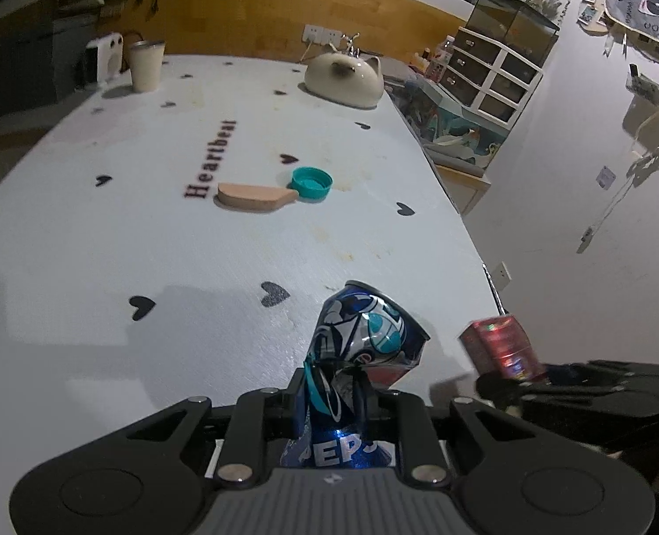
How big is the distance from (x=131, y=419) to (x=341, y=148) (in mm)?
457

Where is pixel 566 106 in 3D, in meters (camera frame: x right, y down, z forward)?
(0.754, -0.546, 0.758)

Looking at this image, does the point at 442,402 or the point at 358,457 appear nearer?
the point at 358,457

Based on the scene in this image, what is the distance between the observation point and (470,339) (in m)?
0.230

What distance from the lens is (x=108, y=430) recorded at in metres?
0.168

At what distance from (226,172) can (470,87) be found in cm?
98.6

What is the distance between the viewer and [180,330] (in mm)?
237

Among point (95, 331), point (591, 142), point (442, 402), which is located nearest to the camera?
point (95, 331)

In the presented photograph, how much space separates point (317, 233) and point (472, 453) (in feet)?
0.976

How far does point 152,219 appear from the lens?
0.308 metres

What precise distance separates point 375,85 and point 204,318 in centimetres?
60.3

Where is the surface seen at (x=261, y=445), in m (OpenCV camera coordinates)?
(-0.016, 0.041, 0.068)

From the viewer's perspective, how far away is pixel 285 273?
0.988 feet

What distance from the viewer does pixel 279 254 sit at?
315mm

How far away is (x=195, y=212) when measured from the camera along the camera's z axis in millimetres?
328

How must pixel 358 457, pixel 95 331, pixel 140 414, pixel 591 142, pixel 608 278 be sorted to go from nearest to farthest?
pixel 358 457, pixel 140 414, pixel 95 331, pixel 608 278, pixel 591 142

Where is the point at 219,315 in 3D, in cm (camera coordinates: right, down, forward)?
(-9.0, 3.8, 25.4)

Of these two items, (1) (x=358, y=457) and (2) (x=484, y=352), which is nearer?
(1) (x=358, y=457)

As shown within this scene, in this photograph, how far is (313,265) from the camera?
31.7 centimetres

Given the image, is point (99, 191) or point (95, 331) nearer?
point (95, 331)

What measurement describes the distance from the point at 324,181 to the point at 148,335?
27.7cm

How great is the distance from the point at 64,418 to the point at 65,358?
0.164ft

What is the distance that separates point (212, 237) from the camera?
0.310 metres
